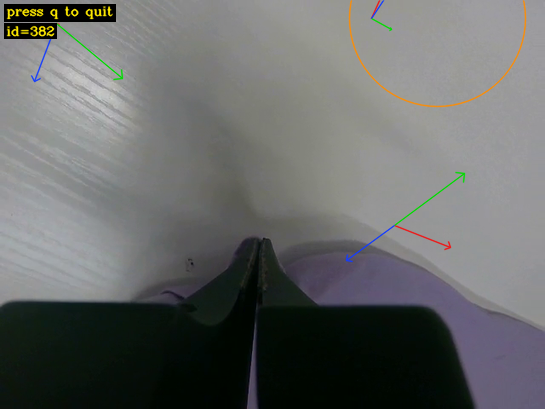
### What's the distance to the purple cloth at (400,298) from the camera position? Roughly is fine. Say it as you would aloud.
twenty centimetres

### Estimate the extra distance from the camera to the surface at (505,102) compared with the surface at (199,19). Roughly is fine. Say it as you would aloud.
six centimetres

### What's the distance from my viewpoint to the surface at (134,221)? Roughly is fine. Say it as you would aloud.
fifteen centimetres

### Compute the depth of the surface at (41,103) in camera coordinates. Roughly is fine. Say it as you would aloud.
thirteen centimetres

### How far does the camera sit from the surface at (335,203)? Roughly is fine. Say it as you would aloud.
eighteen centimetres

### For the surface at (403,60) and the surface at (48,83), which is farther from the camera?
the surface at (403,60)

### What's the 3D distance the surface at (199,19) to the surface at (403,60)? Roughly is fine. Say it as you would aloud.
ten centimetres

